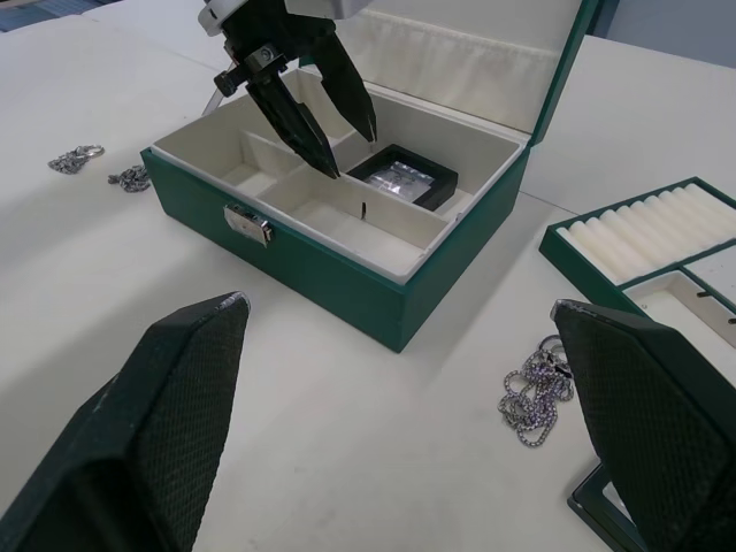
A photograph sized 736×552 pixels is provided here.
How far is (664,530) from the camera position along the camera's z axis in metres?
0.067

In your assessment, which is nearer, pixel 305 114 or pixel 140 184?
pixel 305 114

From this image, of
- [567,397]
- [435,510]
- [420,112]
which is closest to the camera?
[435,510]

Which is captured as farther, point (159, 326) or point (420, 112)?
point (420, 112)

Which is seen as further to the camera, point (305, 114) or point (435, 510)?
point (305, 114)

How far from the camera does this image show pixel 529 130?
32.8 centimetres

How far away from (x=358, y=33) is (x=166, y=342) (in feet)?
1.221

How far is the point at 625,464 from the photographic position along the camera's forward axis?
3.00 inches

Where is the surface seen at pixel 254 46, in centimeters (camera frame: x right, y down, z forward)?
(-6.2, -12.5, 24.3)

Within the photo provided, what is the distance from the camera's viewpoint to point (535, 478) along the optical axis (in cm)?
21.6

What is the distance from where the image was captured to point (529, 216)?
1.156ft

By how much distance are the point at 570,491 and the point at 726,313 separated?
14.8cm

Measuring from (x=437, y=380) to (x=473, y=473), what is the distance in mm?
53

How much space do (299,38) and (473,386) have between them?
21.2 cm

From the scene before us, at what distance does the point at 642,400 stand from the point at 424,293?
0.611 ft

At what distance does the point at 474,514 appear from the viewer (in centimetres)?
20.5

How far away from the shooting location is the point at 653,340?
0.073m

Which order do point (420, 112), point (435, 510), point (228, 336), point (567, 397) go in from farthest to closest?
point (420, 112), point (567, 397), point (435, 510), point (228, 336)

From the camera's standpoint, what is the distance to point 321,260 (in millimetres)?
258

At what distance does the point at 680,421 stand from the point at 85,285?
13.28 inches

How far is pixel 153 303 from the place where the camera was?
29.3cm

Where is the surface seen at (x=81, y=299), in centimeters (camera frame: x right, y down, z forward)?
(-19.0, 1.7, 29.4)

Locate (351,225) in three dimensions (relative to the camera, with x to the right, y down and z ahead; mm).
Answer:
(-12, -36, 339)
